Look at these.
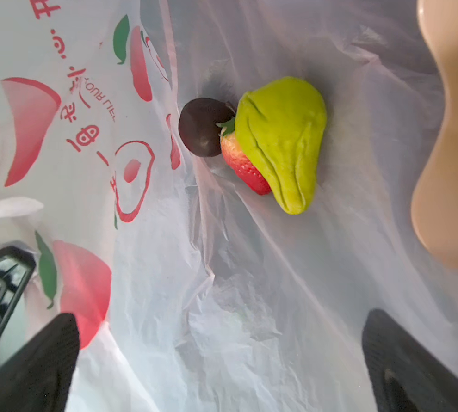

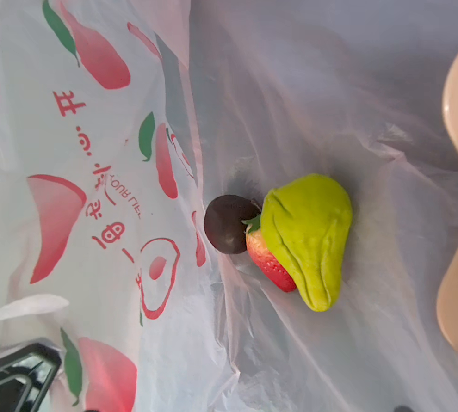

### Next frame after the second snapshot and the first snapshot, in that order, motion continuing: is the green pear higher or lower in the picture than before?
higher

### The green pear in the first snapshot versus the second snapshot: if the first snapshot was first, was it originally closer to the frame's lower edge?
no

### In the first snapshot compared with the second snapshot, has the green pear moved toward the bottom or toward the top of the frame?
toward the top

